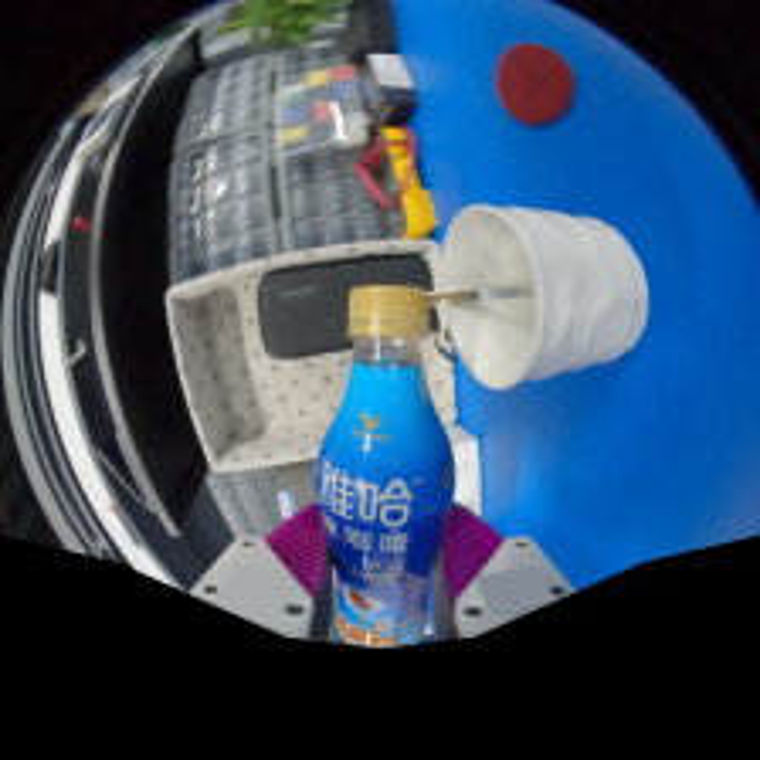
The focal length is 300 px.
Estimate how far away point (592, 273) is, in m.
0.088
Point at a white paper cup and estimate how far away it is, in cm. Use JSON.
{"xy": [544, 293], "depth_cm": 8.5}
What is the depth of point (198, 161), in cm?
31.3
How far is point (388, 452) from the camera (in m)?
0.085
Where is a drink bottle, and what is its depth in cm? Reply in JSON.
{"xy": [381, 476], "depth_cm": 8.4}
